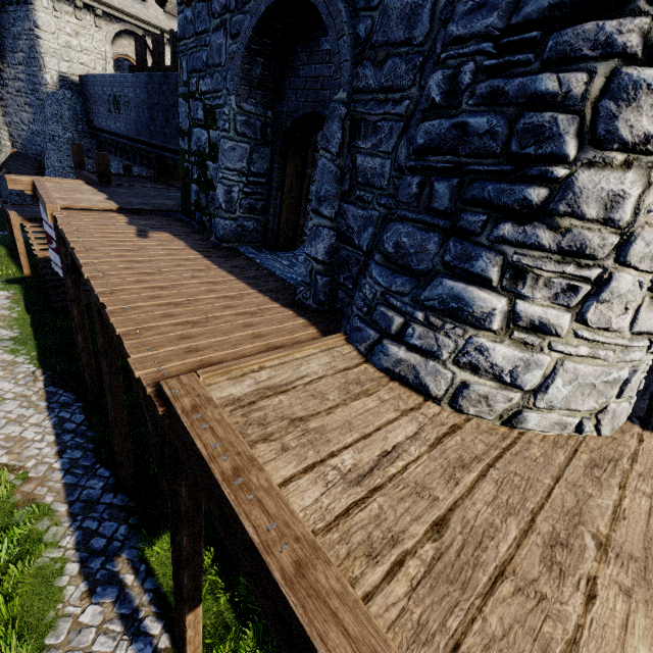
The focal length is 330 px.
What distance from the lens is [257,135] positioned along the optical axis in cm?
679

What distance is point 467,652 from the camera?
1.63 m

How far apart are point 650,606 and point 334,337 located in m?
3.31

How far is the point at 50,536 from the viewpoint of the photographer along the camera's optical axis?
273 inches

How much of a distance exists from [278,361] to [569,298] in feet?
9.30

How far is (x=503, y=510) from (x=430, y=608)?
39.1 inches

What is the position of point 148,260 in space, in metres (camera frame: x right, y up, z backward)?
(-3.25, 1.20, -5.96)

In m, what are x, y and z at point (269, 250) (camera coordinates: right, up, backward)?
(-1.34, 1.81, -7.75)

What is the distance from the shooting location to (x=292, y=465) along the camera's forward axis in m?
2.42

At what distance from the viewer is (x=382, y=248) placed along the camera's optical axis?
4199 mm

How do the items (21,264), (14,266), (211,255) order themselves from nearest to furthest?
(211,255) < (21,264) < (14,266)

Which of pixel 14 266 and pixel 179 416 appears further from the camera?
pixel 14 266

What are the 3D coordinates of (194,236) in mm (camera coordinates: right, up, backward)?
(-3209, 2193, -7930)

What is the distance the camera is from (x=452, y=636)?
66.3 inches

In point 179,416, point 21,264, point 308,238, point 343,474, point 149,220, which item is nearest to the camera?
point 343,474

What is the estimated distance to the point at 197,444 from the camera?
2.41 metres

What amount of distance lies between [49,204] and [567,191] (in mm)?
9916

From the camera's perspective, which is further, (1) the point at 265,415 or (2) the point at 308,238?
(2) the point at 308,238

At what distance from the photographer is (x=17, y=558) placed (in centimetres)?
649

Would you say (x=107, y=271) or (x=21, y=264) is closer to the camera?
(x=107, y=271)

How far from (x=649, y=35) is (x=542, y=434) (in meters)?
3.26

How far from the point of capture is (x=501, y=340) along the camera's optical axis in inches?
123

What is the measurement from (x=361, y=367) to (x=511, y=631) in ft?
7.89
